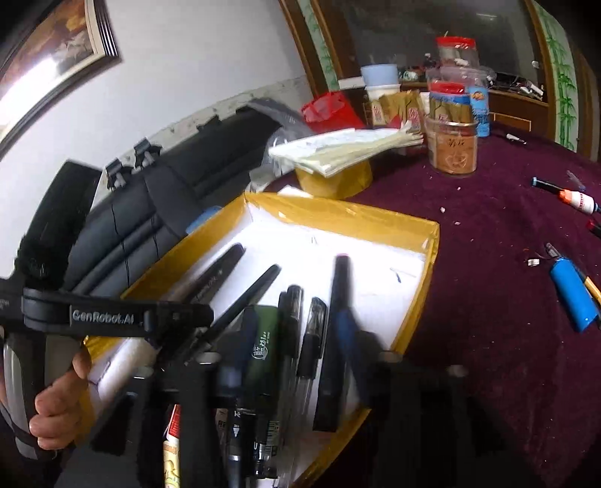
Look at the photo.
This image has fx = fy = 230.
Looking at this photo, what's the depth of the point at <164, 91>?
The z-distance from the camera to the point at <164, 91> is 91 centimetres.
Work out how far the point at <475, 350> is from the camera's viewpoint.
From the lens, the point at <475, 350> is about 11 centimetres away.
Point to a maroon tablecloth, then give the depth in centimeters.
<488, 338>, 11 centimetres
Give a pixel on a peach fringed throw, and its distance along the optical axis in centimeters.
I don't see any peach fringed throw in this image.
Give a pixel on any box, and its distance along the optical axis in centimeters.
<410, 318>, 11 centimetres
